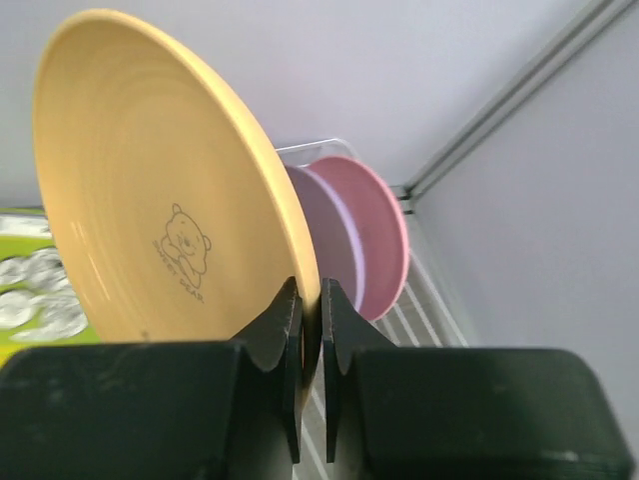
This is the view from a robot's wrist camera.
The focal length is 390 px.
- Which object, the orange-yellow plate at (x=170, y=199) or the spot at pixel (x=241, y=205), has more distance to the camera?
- When the orange-yellow plate at (x=170, y=199) and the spot at pixel (x=241, y=205) are compared by camera distance, the farther is the orange-yellow plate at (x=170, y=199).
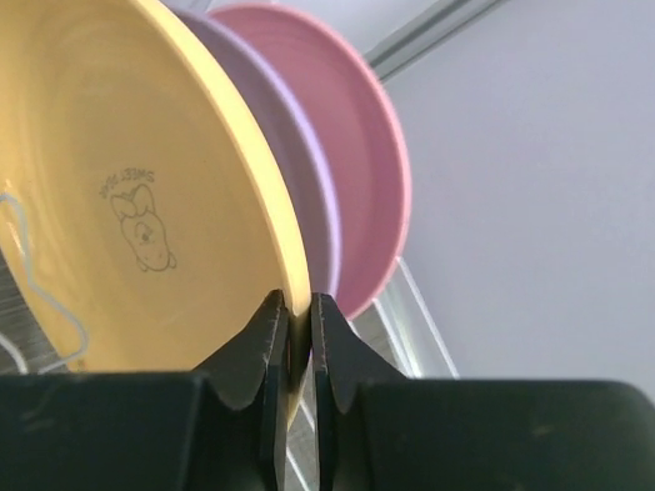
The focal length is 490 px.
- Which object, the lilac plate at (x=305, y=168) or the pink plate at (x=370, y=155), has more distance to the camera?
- When the lilac plate at (x=305, y=168) and the pink plate at (x=370, y=155) are compared by camera distance, the farther is the pink plate.
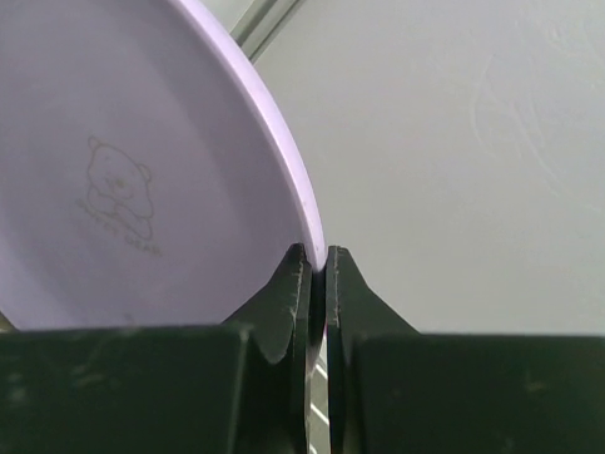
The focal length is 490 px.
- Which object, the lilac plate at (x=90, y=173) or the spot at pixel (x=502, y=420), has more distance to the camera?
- When the lilac plate at (x=90, y=173) and the spot at pixel (x=502, y=420) are compared by camera distance, the farther is the lilac plate at (x=90, y=173).
